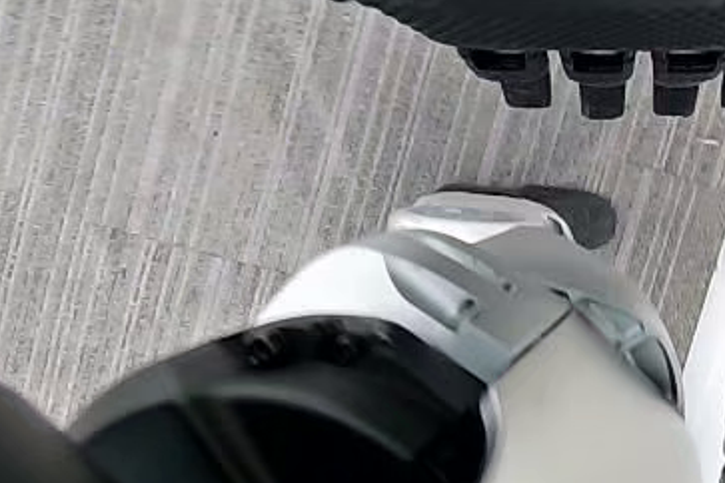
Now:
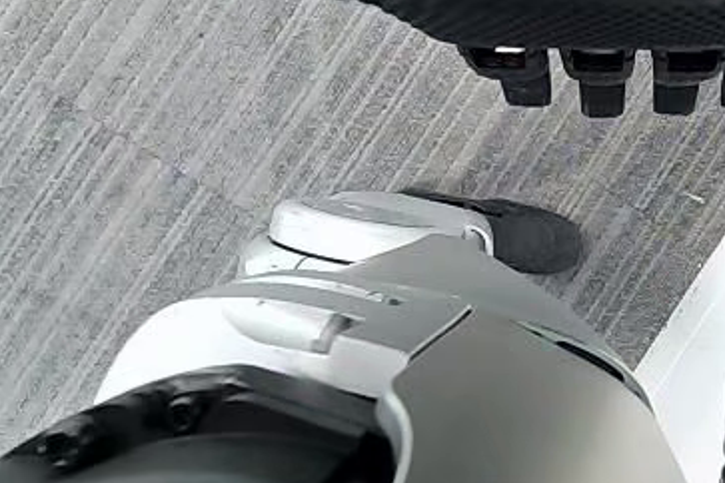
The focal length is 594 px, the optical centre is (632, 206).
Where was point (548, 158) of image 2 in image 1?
[561, 148]
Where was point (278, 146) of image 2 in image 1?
[317, 213]
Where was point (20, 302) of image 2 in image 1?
hidden
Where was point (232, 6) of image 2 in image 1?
[234, 99]
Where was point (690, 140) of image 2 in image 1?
hidden
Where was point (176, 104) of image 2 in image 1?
[216, 203]
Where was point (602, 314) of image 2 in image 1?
[654, 275]
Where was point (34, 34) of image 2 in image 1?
[69, 180]
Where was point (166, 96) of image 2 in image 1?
[205, 199]
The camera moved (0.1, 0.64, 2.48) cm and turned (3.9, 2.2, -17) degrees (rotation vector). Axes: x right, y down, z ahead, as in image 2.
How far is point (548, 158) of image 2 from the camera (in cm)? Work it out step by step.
Match in image 1: (561, 148)
Lens distortion: small
Without the rotation = (561, 148) rotated by (-3.9, -2.2, 17) degrees = (553, 166)
Parallax in y = 166 - 158 = 8 px, too small to triangulate
Depth by eye ~ 60.1 cm
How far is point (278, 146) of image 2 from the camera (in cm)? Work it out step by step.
Match in image 1: (317, 213)
Lens distortion: small
Without the rotation = (317, 213) rotated by (-3.9, -2.2, 17) degrees = (294, 156)
Parallax in x = 294 - 278 = 16 px
Pixels from centre = 294 - 632 = -338 px
Depth = (focal length * move right - pixels from centre * move ahead) / parallax = (594 * 0.1 - (-338) * 2.48) / 16 = (59.4 - (-838.24)) / 16 = 897.64 / 16 = 56.1 cm
